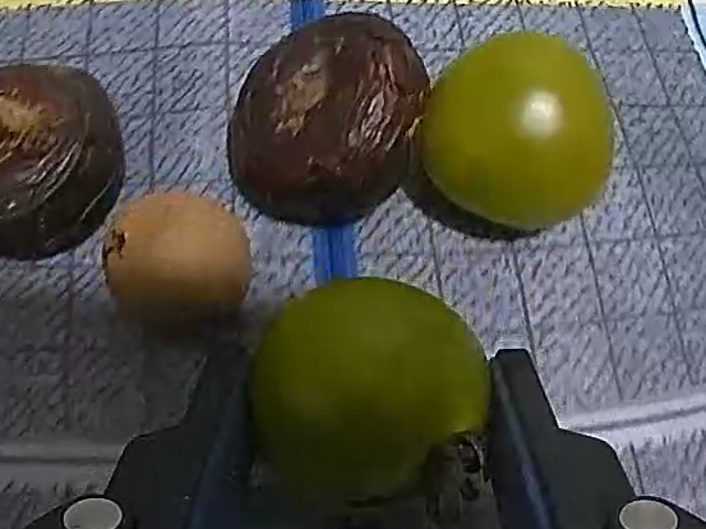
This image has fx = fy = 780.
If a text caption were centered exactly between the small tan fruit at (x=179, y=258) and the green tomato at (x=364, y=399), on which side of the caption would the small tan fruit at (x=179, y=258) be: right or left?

Left.

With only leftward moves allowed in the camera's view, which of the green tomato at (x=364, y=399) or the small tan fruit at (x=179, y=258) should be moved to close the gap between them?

The green tomato.

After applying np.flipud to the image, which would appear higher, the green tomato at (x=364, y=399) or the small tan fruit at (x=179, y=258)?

The green tomato.

